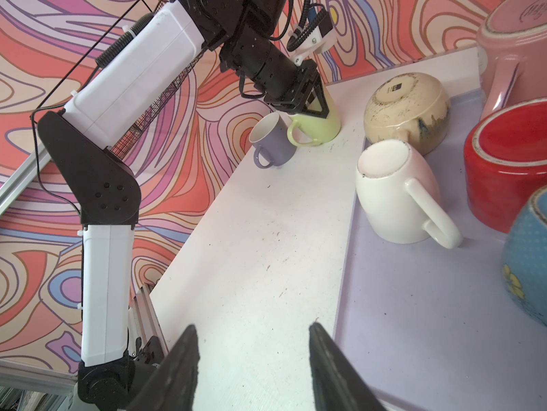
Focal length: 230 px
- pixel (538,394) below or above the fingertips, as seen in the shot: below
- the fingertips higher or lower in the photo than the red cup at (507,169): lower
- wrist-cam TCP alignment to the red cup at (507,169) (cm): right by 20.9, up by 2.9
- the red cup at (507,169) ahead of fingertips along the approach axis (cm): 11.2
